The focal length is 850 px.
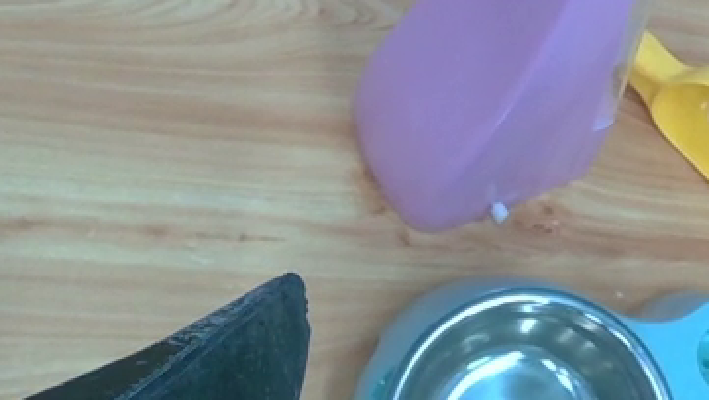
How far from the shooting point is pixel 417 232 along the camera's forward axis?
0.434m

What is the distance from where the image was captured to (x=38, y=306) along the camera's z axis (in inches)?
16.15

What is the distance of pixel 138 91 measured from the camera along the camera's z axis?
0.443 m

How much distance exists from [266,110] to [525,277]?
0.155 meters

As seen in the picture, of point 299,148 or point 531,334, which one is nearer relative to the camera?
point 531,334

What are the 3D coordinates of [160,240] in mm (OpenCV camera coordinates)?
(-86, 19, 423)

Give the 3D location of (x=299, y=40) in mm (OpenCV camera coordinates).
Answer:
(-26, -83, 459)

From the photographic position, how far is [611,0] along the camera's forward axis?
278mm

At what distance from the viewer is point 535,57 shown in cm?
29.8

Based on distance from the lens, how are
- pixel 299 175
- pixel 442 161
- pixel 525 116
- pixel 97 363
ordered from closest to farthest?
pixel 525 116 < pixel 442 161 < pixel 97 363 < pixel 299 175

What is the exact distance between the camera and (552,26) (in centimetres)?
28.3

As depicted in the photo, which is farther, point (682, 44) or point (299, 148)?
point (682, 44)

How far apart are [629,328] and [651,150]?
12.8 centimetres

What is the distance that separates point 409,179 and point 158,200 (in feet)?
0.388

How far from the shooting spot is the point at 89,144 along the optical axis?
43.4 cm

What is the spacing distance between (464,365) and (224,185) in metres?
0.145

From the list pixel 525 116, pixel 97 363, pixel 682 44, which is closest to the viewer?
pixel 525 116

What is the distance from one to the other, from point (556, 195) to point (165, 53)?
0.209 meters

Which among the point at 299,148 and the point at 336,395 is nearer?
the point at 336,395

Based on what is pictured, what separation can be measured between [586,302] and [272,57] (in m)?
0.204

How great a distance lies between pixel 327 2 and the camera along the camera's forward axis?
467 mm

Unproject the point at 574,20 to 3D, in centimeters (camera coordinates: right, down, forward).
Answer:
(7.4, -6.1, 28.1)

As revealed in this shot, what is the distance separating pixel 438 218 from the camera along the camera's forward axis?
0.415 m
